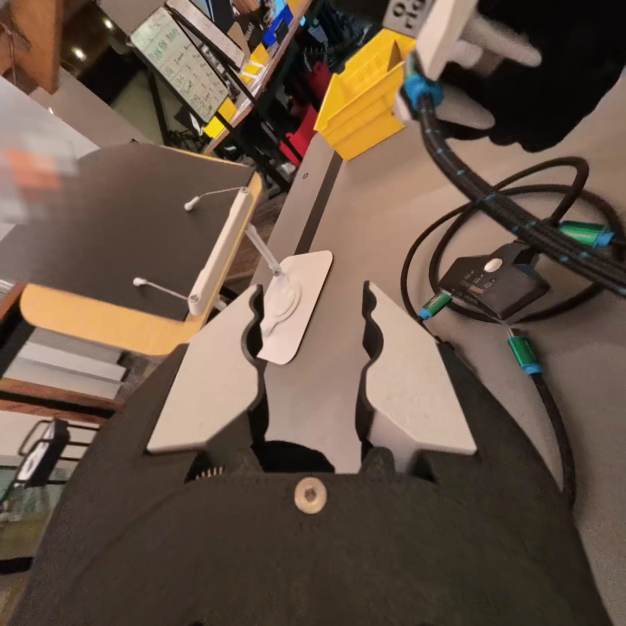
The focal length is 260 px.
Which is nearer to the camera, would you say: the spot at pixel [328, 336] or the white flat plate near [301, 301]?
The spot at pixel [328, 336] is closest.

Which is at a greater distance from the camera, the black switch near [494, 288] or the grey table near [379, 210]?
It would be the grey table.

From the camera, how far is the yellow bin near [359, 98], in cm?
It's about 47.0 cm away.

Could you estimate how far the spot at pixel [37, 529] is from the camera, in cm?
The camera is 269.7 cm from the spot at pixel [37, 529].

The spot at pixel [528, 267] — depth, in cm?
The spot at pixel [528, 267] sits about 20.7 cm away.

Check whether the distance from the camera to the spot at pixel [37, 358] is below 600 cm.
Yes

